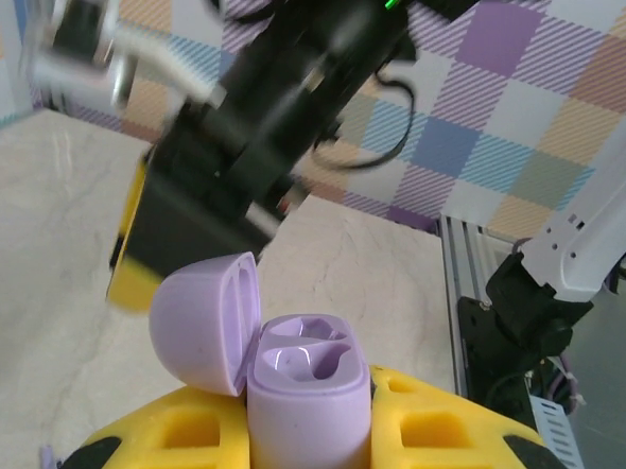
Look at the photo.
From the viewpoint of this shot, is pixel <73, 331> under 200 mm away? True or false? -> False
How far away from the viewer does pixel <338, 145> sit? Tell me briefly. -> About 724 mm from the camera.
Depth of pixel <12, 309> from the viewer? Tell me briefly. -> Estimated at 402 mm.
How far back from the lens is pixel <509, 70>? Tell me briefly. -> Its depth is about 610 mm.
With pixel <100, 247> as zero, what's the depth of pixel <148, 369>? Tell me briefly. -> My estimate is -103 mm.
